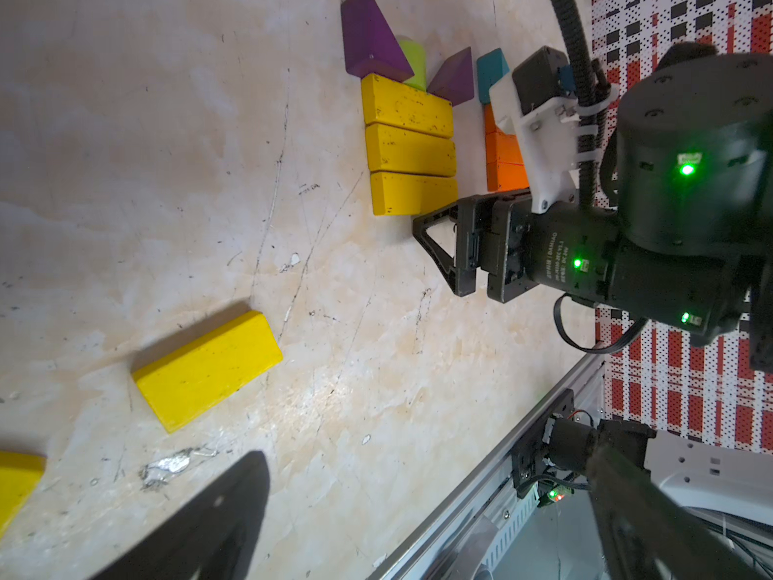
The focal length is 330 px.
In gripper coordinates, how is the teal block at (490,64) offset from the fingertips?
A. right: 63 millimeters / up: 120 millimeters / forward: 328 millimeters
B. left: 63 millimeters / up: 120 millimeters / forward: 328 millimeters
C. right: 63 millimeters / down: 120 millimeters / forward: 328 millimeters
D. left: 63 millimeters / down: 120 millimeters / forward: 328 millimeters
A. right: 63 millimeters / up: 120 millimeters / forward: 328 millimeters

how much further does the gripper need to advance to be level with the yellow block at (189,380)
A. 62 millimeters
B. 117 millimeters
A. 62 millimeters

Is the yellow block at (189,380) right of the gripper or left of it?
A. left
B. right
A. left

